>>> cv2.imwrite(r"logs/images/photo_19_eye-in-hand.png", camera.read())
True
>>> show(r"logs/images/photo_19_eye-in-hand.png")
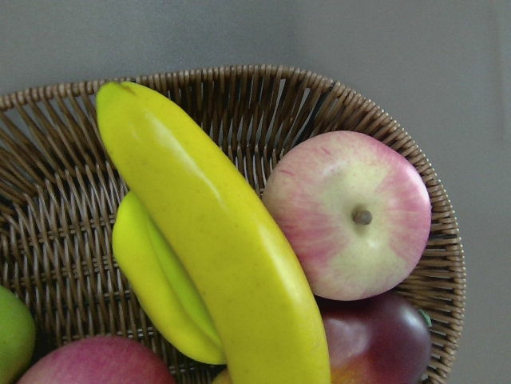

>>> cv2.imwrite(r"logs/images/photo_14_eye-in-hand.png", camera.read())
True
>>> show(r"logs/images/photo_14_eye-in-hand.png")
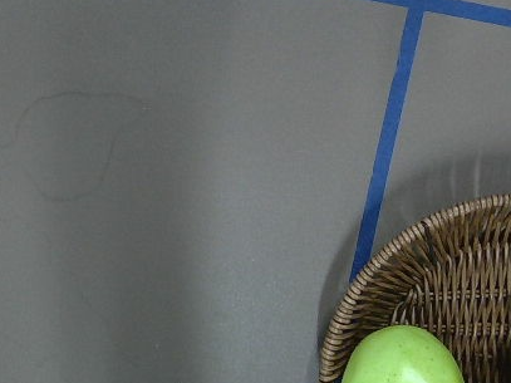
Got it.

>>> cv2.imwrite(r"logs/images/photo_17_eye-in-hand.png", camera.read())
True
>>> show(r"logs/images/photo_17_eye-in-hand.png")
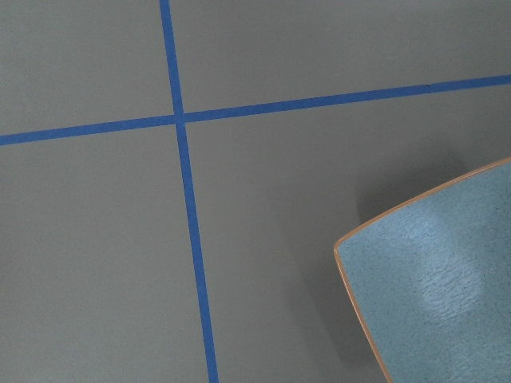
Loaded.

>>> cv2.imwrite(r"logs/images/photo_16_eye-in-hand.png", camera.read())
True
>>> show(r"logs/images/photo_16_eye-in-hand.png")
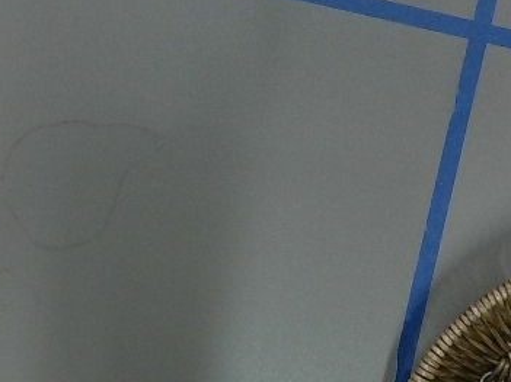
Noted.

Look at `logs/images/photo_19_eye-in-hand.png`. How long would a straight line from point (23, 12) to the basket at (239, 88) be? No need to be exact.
about 14 cm

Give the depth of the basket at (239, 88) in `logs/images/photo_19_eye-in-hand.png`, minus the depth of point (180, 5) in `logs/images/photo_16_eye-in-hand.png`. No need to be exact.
-15 cm

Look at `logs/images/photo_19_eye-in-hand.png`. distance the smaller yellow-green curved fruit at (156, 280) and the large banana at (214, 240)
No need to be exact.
about 5 cm

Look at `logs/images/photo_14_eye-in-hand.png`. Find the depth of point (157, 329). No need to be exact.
about 38 cm

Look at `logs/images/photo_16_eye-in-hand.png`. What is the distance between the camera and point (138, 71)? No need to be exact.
about 36 cm

